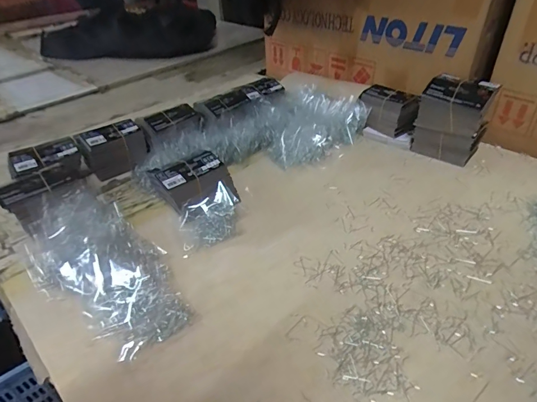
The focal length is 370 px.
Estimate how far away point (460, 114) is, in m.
0.617
